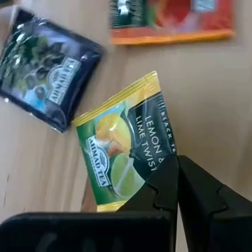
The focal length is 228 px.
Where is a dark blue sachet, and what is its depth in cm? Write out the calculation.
Pixel: (46, 70)
Opposite edges: (23, 108), (62, 26)
Size in the image = sqrt((62 - 23)^2 + (108 - 26)^2) = 91 px
Physical size: about 6.5 cm
Distance from the camera = focal length * physical size / size in the image = 228 * 6.5 / 91 = 16.3 cm
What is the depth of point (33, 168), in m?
0.165
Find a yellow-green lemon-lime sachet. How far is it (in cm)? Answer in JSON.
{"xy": [120, 143], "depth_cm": 12.9}
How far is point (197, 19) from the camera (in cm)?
13.5
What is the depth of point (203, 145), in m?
0.138
